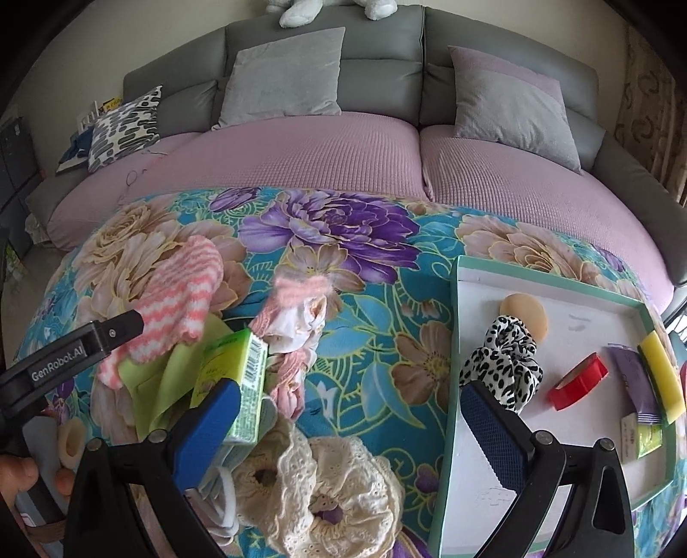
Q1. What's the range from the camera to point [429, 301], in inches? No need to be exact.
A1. 9 in.

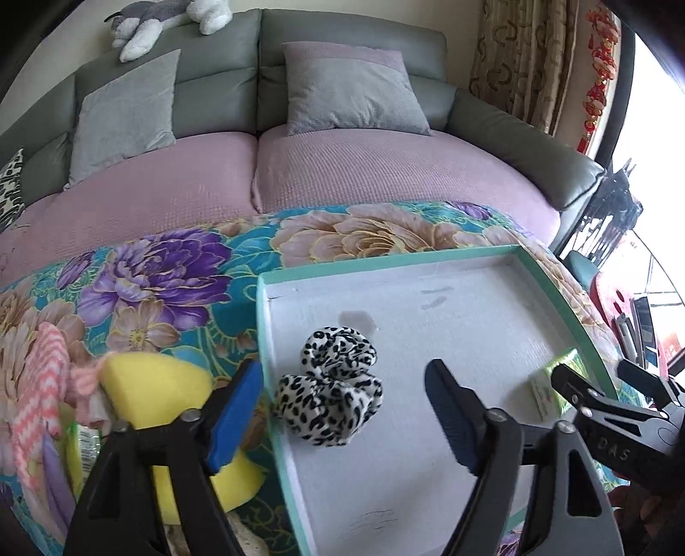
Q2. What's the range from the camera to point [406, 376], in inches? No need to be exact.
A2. 7 in.

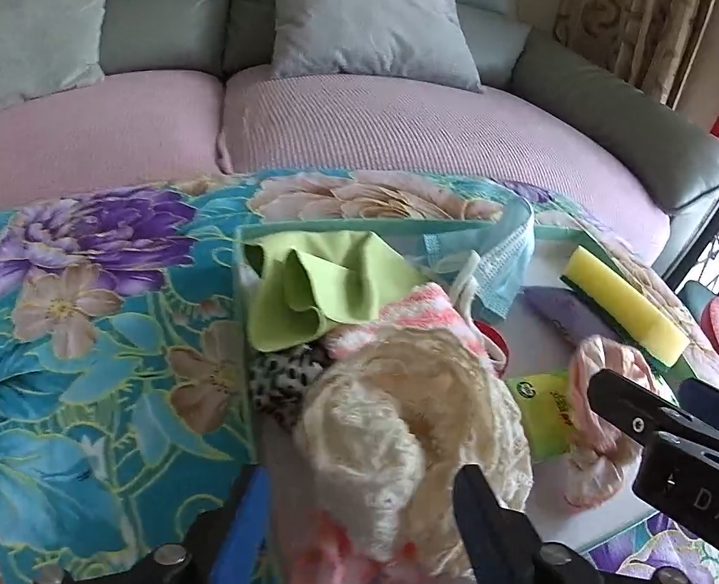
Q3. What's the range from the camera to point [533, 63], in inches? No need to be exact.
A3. 37 in.

